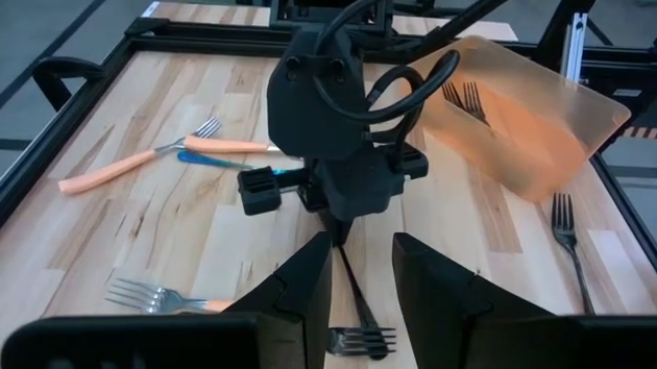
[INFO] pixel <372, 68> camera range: 0.586 m
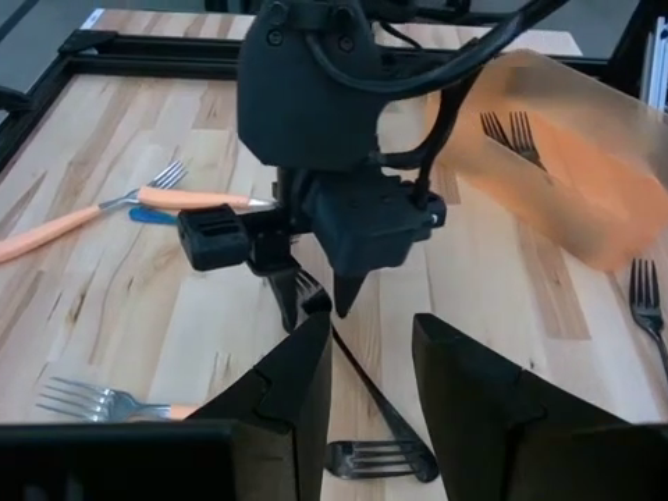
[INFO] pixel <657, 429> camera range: 0.037 m
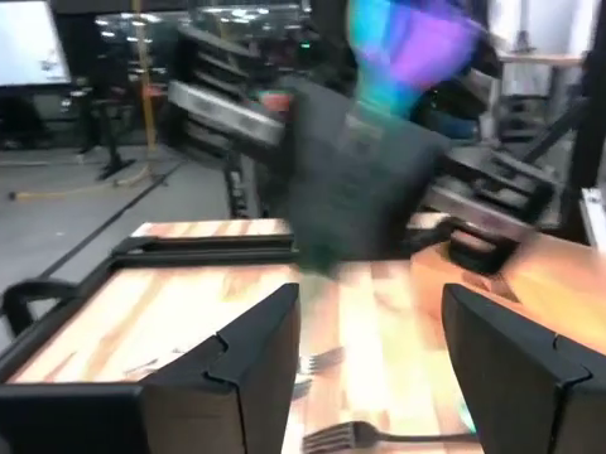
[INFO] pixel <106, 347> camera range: 0.495 m
